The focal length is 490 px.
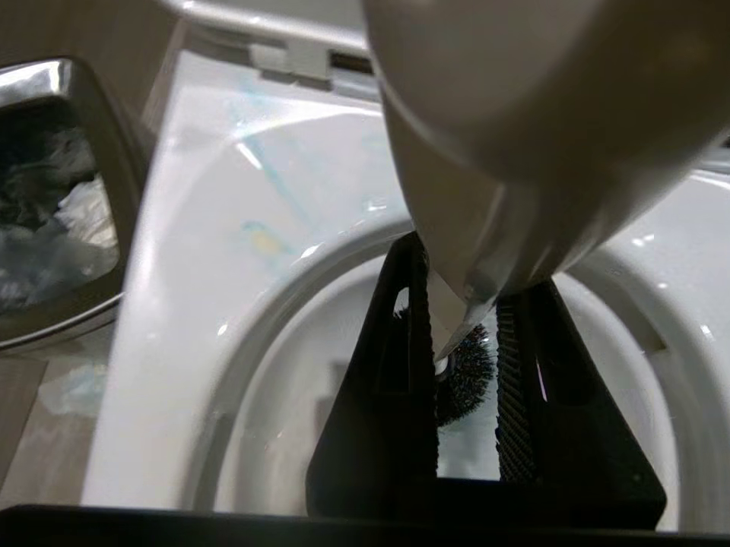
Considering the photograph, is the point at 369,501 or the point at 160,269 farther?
the point at 160,269

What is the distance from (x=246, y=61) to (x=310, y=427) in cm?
24.5

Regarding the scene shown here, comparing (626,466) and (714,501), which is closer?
(626,466)

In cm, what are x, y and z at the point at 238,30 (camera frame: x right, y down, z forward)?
(-6.1, -11.8, 24.3)

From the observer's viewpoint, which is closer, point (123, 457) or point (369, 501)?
point (369, 501)

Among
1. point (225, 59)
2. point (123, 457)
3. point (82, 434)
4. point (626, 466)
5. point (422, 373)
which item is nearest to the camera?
point (626, 466)

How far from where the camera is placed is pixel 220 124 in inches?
10.70

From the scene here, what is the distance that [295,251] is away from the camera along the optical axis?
26.0 cm

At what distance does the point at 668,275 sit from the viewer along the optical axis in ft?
0.820

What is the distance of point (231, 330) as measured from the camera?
0.255 m

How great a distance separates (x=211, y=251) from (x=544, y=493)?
22.6cm

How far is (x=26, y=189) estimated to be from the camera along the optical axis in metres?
0.493

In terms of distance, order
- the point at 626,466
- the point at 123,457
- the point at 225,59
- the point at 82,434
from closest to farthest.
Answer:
the point at 626,466 < the point at 123,457 < the point at 225,59 < the point at 82,434

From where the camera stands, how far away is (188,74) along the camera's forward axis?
10.92 inches

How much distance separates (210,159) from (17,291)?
0.819 feet

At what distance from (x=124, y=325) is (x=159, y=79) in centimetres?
59.2

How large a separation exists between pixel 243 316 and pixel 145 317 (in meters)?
0.048

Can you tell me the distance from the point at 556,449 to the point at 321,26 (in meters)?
0.217

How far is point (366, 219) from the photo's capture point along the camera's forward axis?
0.262 metres

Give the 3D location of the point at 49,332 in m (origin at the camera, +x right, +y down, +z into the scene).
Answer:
(-0.228, 0.043, 0.378)

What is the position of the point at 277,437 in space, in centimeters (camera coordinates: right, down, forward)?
(-5.9, 11.1, 34.1)

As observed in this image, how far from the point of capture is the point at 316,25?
22.9 cm

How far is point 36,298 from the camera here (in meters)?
0.411
